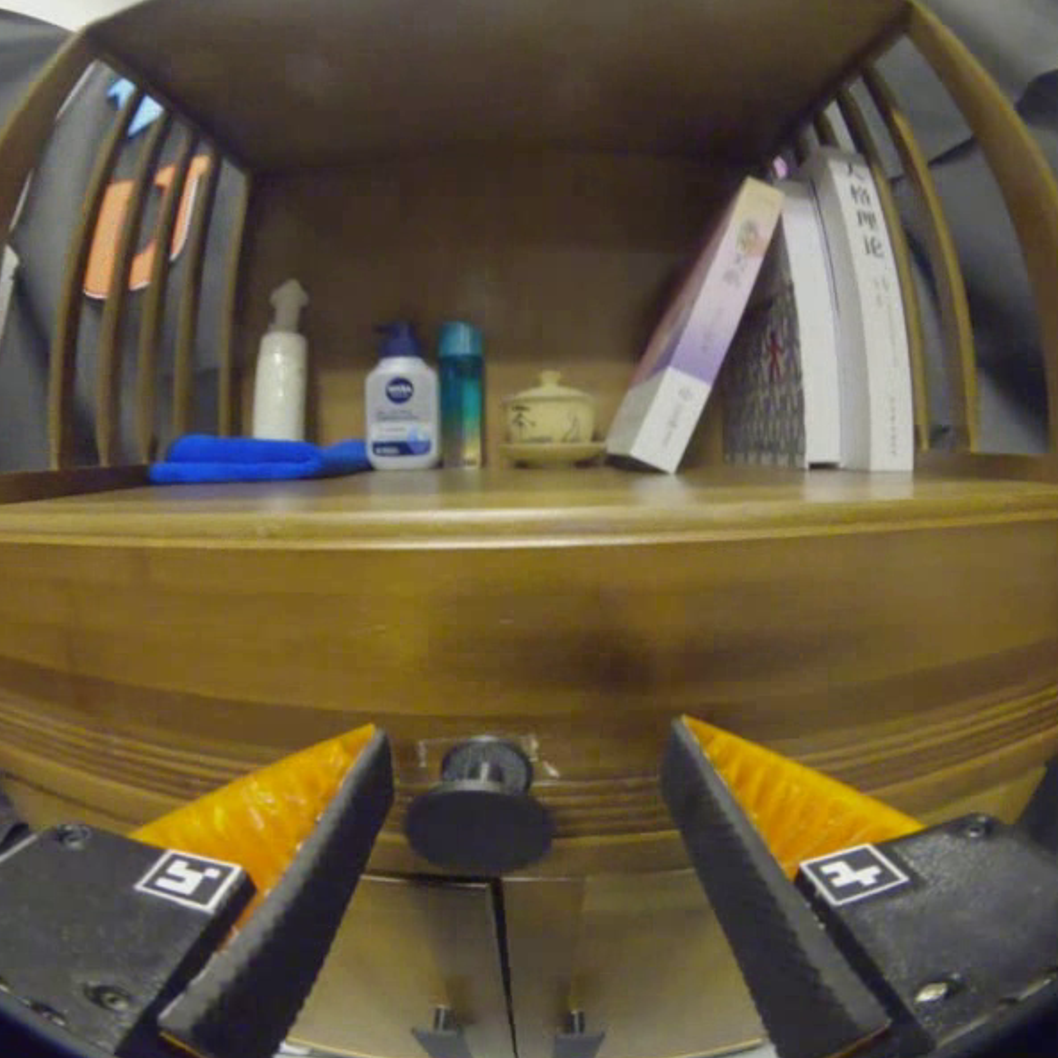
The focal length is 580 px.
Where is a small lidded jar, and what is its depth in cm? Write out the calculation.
Pixel: (552, 414)
Edge pixels: (507, 419), (596, 419)
Apparent span = 596 - 507 = 89 px
Real span ~ 6.9 cm
Depth = focal length * real span / apparent span = 580 * 6.9 / 89 = 45.0 cm
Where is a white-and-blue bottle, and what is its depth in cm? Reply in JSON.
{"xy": [404, 405], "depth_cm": 47.4}
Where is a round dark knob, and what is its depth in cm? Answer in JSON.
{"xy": [479, 809], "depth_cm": 11.5}
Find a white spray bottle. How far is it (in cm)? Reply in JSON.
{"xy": [282, 371], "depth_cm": 47.2}
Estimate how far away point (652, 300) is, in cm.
51.7
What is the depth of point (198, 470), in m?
0.361
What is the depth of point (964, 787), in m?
0.154
